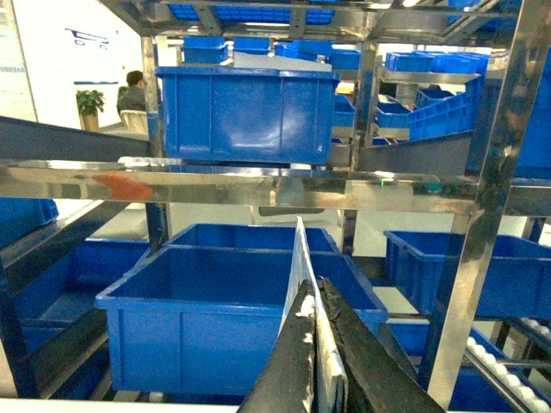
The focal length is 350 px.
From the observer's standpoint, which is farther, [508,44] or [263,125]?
[263,125]

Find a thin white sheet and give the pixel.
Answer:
(298, 258)

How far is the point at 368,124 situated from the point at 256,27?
40.9 centimetres

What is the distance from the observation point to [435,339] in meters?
0.480

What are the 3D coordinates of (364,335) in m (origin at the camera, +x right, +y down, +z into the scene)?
(0.017, 0.026, 0.075)

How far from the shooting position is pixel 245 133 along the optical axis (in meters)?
0.680

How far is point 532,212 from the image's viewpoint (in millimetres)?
402

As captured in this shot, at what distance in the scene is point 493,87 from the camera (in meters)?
0.368

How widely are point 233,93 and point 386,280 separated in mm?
851

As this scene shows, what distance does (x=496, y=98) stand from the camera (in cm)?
36.5

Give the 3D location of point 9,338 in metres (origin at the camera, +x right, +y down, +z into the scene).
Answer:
(-0.401, 0.182, 0.503)

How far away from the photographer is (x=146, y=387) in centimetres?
57.3

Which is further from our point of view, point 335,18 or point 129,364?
point 335,18

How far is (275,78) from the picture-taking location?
64.9cm

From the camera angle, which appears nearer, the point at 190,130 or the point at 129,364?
the point at 129,364

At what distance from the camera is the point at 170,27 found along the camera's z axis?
962 mm

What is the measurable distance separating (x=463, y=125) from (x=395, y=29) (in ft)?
1.288

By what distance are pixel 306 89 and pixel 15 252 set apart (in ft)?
1.982
